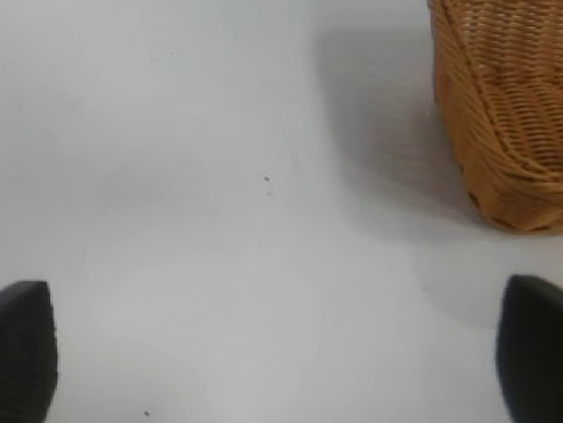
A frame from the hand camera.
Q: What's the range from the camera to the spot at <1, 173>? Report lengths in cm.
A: About 43.4 centimetres
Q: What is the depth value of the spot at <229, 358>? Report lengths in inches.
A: About 14.6 inches
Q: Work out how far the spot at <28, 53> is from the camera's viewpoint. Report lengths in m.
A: About 0.498 metres
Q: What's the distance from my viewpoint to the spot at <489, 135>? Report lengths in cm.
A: About 37.8 centimetres
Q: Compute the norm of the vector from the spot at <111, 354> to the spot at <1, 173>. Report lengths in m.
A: About 0.148 metres
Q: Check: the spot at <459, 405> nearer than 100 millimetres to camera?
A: No
